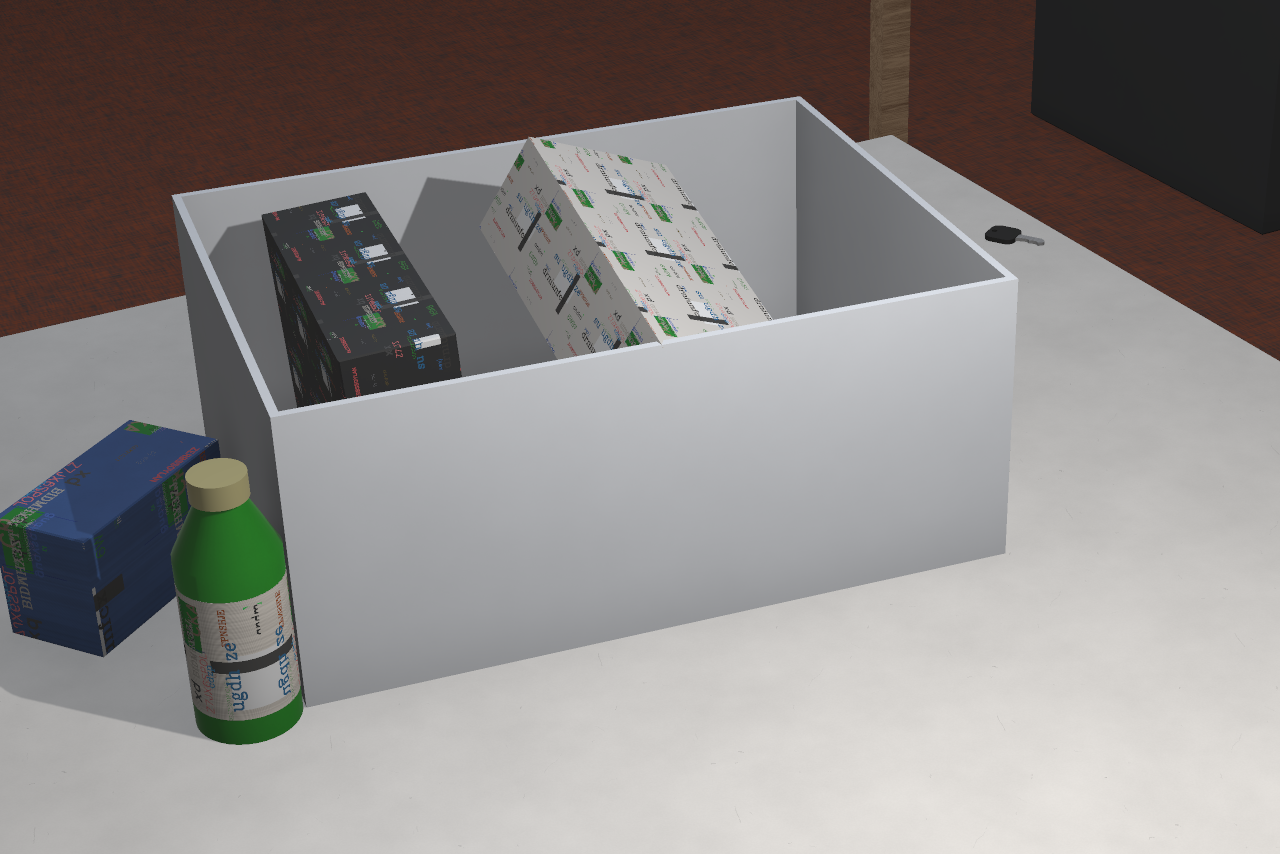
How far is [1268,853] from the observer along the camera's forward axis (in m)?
1.072

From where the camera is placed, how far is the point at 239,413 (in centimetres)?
124.3

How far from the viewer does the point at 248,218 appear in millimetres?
1387

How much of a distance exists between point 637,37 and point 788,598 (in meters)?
3.064

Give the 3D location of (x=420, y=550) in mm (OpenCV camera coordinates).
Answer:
(-111, 63, 1181)

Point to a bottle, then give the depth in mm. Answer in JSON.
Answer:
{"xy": [235, 610], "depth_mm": 1136}

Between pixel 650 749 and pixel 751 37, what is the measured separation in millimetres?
3175

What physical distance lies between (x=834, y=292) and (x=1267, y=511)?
30.4cm

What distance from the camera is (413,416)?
3.756 ft

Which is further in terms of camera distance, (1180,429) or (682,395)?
(1180,429)

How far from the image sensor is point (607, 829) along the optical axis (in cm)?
110.4

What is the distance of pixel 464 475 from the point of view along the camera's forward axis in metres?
1.170

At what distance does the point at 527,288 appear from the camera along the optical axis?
1.273m

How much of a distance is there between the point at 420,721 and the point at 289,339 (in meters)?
0.286

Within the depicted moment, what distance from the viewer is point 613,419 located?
1.184m

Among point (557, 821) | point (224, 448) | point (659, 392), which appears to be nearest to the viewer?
point (557, 821)

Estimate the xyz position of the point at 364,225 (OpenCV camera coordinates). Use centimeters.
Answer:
(-15.7, -11.5, 132.5)

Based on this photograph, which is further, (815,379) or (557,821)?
(815,379)
